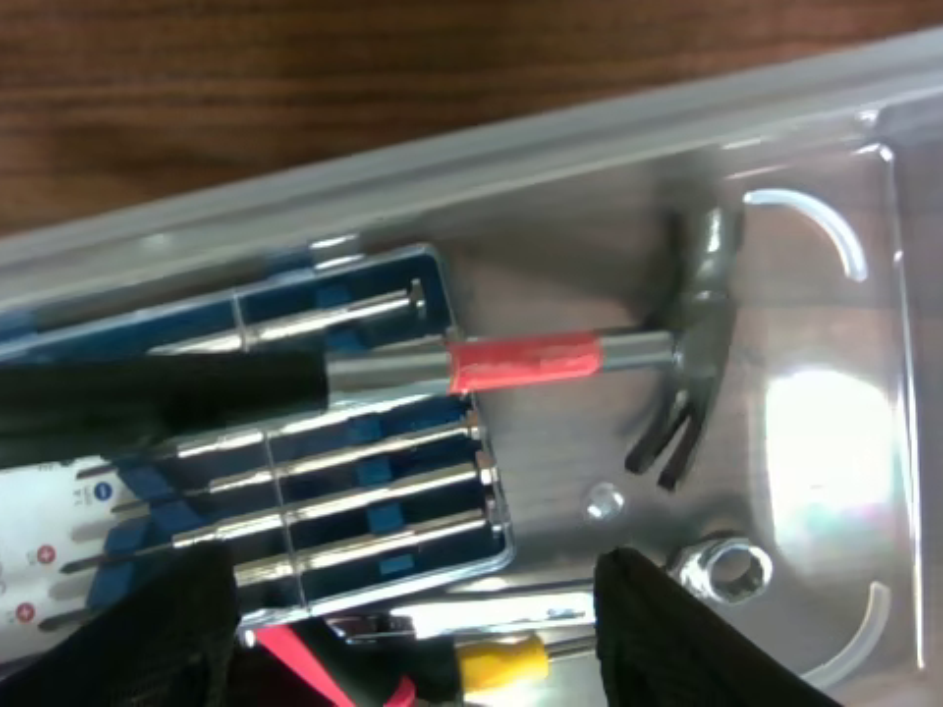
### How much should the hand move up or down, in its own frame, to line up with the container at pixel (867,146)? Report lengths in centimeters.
5.0cm up

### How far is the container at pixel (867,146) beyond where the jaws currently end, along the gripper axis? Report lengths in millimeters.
91mm

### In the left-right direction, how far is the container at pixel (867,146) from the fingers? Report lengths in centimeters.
11.0cm to the right

